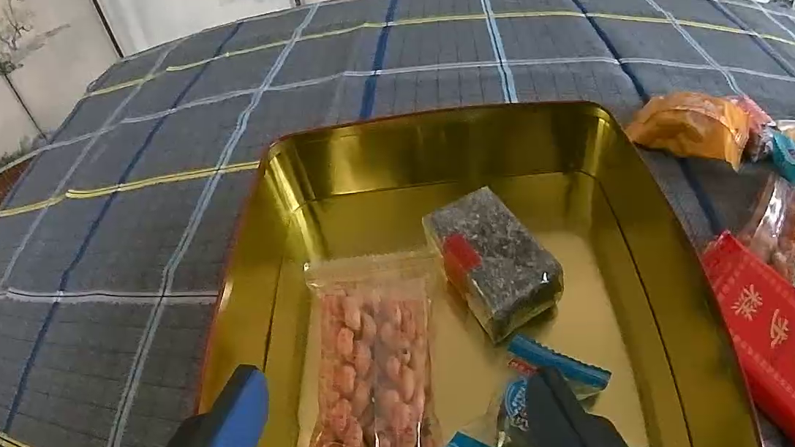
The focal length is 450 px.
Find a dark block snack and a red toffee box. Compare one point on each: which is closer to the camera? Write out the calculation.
Dark block snack: pixel (493, 263), depth ≈ 17.8 cm
Red toffee box: pixel (778, 336), depth ≈ 14.2 cm
Compare the depths: 14.2 < 17.8
Closer to the camera: red toffee box
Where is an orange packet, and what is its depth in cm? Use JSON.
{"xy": [687, 124], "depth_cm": 22.2}
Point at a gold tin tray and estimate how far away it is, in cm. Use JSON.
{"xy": [281, 271], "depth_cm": 21.9}
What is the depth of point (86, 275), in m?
0.26
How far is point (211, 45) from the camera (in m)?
0.49
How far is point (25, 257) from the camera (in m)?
0.29
